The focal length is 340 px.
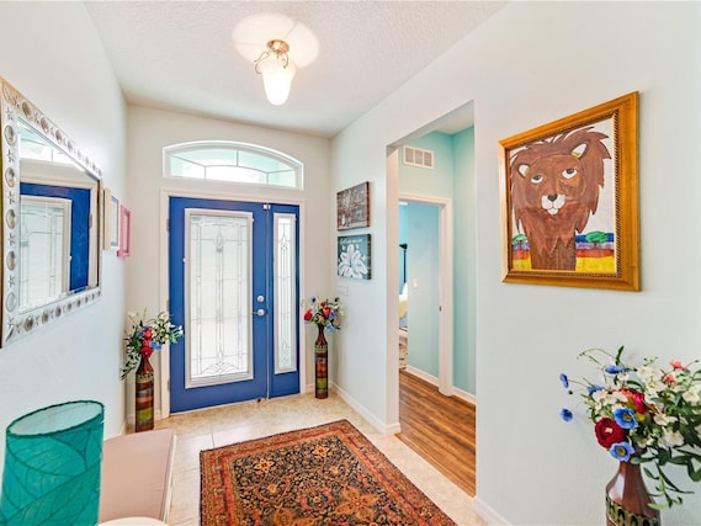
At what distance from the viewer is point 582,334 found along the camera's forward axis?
147cm

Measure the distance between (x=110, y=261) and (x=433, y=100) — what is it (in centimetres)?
248

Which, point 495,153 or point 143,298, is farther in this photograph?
point 143,298

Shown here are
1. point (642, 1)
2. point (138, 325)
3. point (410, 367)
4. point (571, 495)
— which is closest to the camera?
point (642, 1)

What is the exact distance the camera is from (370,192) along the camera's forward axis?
307 centimetres

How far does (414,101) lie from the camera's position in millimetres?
2524

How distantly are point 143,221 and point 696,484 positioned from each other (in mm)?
3827

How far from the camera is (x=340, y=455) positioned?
2.50 meters

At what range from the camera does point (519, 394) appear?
175 centimetres

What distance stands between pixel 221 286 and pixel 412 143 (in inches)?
98.5

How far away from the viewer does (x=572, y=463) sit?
58.9 inches

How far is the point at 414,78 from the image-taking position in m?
2.52

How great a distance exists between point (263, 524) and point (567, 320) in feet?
6.27

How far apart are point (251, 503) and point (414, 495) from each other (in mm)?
987

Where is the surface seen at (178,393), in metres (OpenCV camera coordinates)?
(-1.67, 1.26, 3.25)

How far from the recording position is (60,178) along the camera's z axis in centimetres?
137

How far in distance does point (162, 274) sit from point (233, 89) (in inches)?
69.8

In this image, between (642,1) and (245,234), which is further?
(245,234)

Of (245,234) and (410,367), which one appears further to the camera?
(410,367)

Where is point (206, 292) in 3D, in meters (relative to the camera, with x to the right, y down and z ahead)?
(-1.44, 0.29, 3.36)

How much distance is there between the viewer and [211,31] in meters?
2.01

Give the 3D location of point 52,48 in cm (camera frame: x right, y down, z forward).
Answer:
(-121, -87, 137)

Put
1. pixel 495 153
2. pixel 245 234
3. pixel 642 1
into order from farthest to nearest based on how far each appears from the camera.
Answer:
pixel 245 234
pixel 495 153
pixel 642 1
